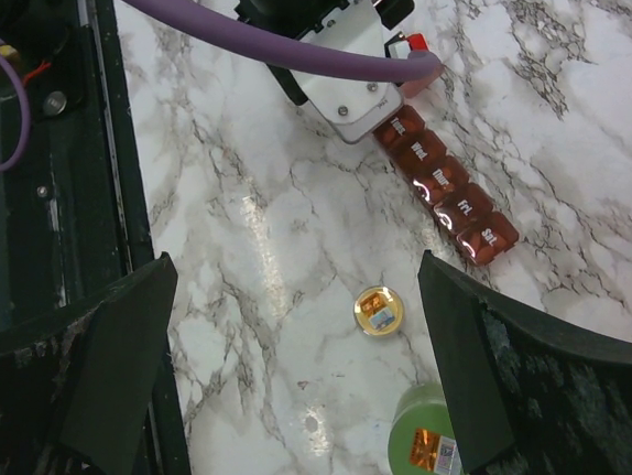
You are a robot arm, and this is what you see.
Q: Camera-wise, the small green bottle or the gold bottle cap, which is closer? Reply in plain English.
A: The small green bottle is the nearer one.
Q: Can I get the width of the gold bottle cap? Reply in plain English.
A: roughly 3.7 cm
